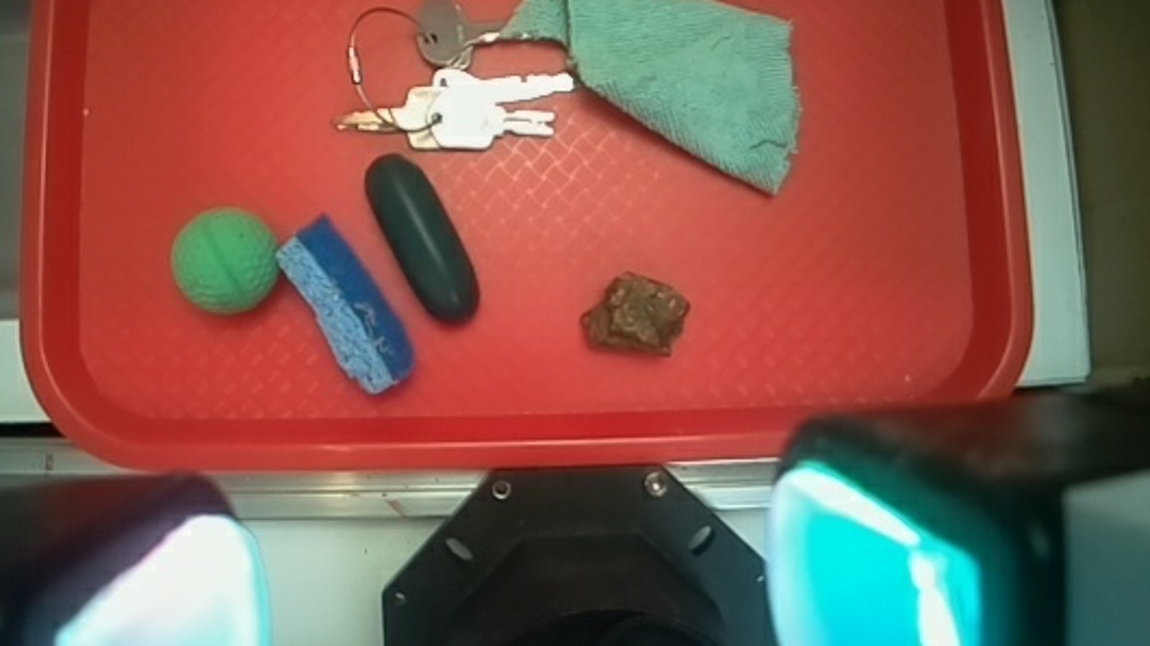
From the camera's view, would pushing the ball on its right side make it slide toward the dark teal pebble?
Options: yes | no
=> no
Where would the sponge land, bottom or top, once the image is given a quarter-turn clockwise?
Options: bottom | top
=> top
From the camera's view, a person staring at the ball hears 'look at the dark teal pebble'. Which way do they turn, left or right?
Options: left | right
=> right
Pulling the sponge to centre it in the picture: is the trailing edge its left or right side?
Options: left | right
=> left
